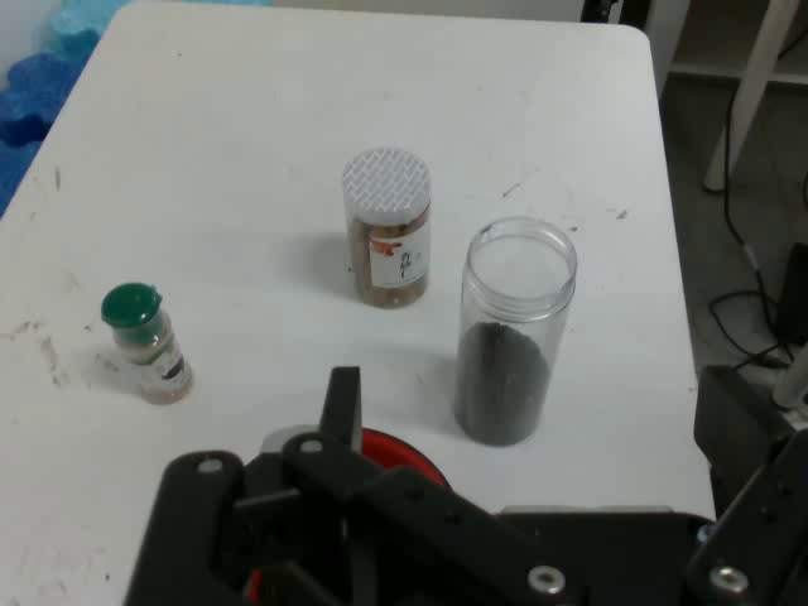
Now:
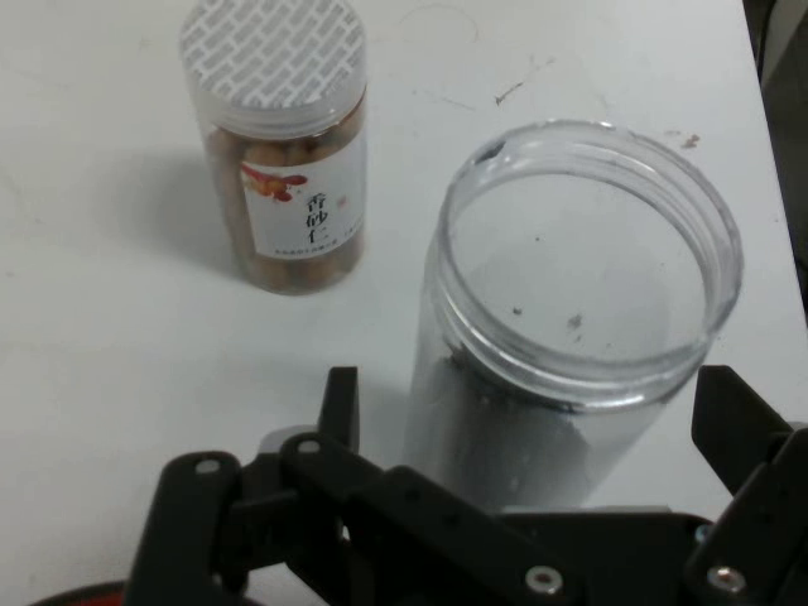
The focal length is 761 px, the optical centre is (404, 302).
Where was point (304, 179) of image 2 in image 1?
[400, 244]
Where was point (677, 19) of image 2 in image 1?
[617, 139]
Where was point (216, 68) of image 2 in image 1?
[360, 194]
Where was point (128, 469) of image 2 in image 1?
[309, 399]
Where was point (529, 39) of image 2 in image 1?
[523, 156]
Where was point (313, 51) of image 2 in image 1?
[405, 183]
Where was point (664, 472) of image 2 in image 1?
[597, 397]
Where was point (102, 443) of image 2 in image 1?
[294, 387]
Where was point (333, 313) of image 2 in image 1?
[412, 318]
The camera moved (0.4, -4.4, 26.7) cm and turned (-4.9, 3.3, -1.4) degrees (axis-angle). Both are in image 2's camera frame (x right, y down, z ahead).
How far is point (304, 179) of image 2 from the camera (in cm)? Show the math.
In image 1: (400, 244)
Lens distortion: small
With the camera's turn undone = (400, 244) rotated by (4.9, -3.3, 1.4) degrees = (358, 177)
Parallax in x = 358 - 304 = 54 px
Pixels from centre = 358 - 404 = -46 px
Depth = (focal length · move right - pixels from centre · move ahead) / parallax = (761 · 0.4 - (-46) · 26.7) / 54 = (304.4 - (-1228.2)) / 54 = 1532.6 / 54 = 28.4 cm
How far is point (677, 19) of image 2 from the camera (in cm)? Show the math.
In image 1: (617, 139)
Lens distortion: small
With the camera's turn undone = (617, 139) rotated by (4.9, -3.3, 1.4) degrees = (579, 77)
Parallax in x = 579 - 677 = -98 px
Pixels from centre = 579 - 404 = 175 px
Depth = (focal length · move right - pixels from centre · move ahead) / parallax = (761 · 0.4 - 175 · 26.7) / (-98) = (304.4 - 4672.5) / (-98) = -4368.1 / (-98) = 44.6 cm
